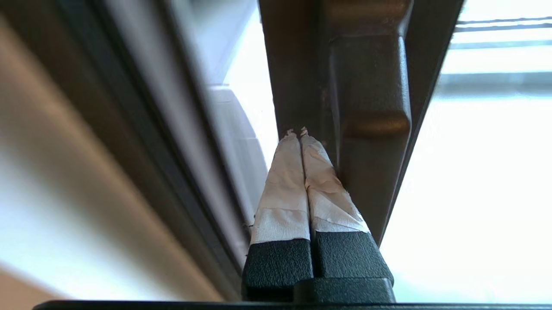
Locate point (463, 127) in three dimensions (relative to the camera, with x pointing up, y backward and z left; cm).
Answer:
(17.4, -151.6, -100.6)

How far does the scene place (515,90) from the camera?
159.8cm

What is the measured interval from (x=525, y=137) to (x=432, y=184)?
0.602 meters

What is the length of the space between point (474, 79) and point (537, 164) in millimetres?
613

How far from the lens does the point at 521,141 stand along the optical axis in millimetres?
1414

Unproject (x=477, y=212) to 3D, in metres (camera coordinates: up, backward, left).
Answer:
(-0.225, -1.191, -0.847)

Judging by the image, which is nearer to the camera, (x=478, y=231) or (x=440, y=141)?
(x=478, y=231)

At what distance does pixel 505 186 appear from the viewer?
1262 millimetres

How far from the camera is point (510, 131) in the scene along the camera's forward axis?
146.6 centimetres

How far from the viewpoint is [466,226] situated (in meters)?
1.155

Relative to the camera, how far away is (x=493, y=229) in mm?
1134

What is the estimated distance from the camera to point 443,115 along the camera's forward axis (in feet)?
5.175

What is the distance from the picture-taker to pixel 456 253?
42.82 inches

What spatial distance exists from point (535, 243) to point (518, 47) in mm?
1211

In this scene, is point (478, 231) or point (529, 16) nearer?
point (478, 231)

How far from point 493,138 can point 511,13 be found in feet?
2.557
